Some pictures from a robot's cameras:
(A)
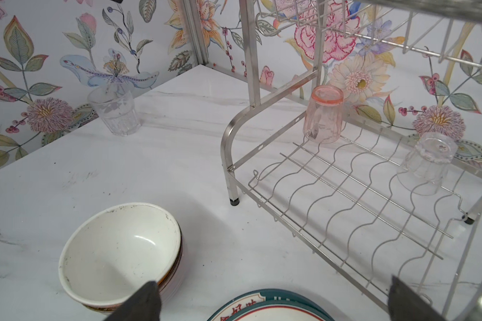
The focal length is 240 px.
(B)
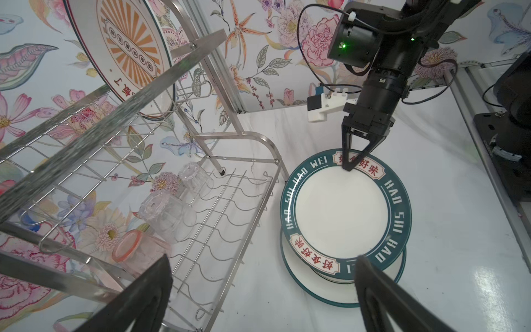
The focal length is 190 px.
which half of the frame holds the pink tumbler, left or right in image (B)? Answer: left
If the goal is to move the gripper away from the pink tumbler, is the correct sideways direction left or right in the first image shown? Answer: left
